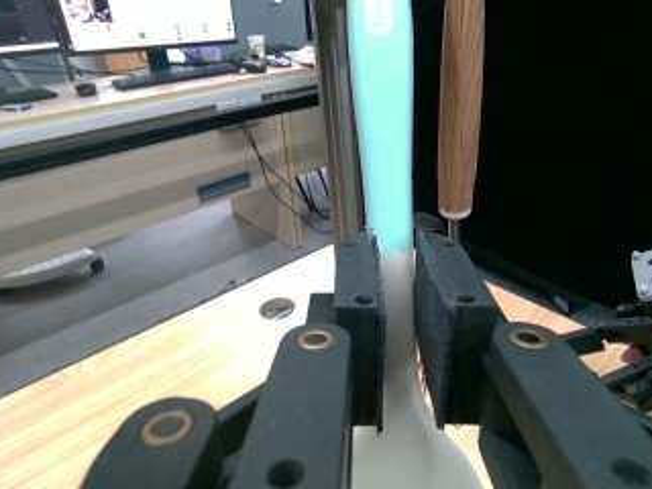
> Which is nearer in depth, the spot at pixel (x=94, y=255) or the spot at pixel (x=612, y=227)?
Going with the spot at pixel (x=612, y=227).
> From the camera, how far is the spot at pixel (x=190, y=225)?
Around 2.22 m.
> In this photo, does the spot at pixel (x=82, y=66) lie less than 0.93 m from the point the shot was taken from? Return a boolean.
False
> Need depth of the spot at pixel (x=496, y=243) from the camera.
It's 1.37 m away.
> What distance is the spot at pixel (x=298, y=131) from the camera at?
1.74 m from the camera.
